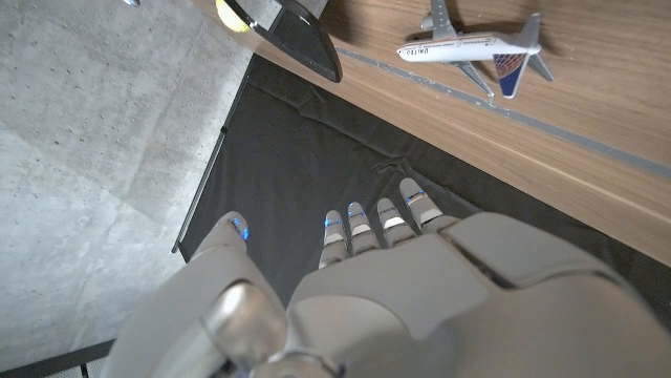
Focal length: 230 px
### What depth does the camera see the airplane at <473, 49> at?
179 millimeters.

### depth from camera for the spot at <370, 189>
597 millimeters.

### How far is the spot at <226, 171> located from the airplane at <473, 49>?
979 millimeters.

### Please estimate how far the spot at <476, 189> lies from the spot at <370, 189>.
229 millimeters.

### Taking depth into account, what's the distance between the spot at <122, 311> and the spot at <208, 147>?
885 millimeters.

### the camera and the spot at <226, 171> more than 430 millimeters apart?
Yes.

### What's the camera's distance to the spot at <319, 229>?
665 millimeters.

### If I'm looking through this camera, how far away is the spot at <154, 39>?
820 millimeters.

